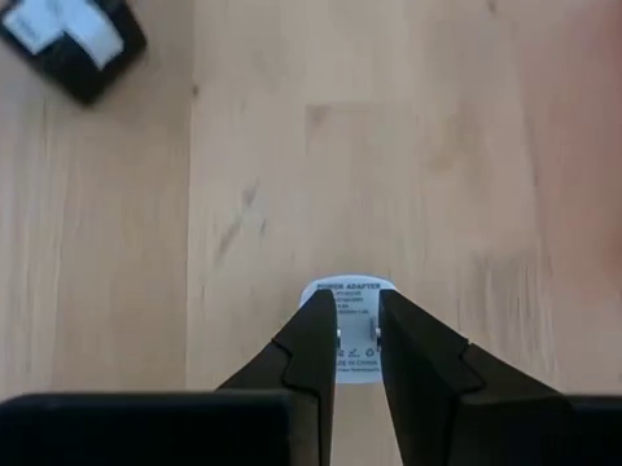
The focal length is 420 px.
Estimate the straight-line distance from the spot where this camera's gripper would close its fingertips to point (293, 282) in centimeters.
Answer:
5.3

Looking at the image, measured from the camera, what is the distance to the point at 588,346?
0.159 metres

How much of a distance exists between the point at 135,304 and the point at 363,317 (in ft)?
0.289

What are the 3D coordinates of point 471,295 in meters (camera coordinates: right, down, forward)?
(0.062, 0.024, 0.161)

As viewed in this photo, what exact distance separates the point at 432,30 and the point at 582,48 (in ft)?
0.226

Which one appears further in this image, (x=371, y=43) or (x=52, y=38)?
(x=371, y=43)

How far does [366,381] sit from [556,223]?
11.0cm

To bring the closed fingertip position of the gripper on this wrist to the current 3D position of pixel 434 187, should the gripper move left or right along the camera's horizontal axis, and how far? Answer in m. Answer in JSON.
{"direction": "right", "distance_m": 0.039}

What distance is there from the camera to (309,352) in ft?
0.229

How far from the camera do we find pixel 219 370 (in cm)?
15.1

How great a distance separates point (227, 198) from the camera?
0.538 feet

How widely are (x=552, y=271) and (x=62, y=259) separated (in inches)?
7.44

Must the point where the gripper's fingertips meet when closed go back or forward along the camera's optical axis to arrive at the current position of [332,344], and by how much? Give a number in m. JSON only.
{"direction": "back", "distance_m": 0.032}

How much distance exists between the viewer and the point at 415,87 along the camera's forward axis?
0.178 metres

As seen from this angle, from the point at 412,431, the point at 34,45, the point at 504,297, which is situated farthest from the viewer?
the point at 504,297

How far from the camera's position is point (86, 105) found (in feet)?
0.544

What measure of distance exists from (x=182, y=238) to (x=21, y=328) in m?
0.065

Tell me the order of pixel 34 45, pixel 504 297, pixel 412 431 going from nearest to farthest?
pixel 412 431 → pixel 34 45 → pixel 504 297

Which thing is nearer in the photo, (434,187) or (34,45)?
(34,45)

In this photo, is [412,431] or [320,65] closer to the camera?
[412,431]

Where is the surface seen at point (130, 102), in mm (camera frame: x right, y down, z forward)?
(-73, -53, 170)

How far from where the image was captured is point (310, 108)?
17.3 cm

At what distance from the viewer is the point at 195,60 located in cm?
17.5

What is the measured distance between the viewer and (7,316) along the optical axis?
151mm

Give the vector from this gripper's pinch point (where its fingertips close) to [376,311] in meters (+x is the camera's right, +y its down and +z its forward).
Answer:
(0.007, 0.003, 0.007)

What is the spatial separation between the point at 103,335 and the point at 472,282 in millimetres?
140

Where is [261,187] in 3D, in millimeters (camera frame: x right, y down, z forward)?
(-20, -18, 166)
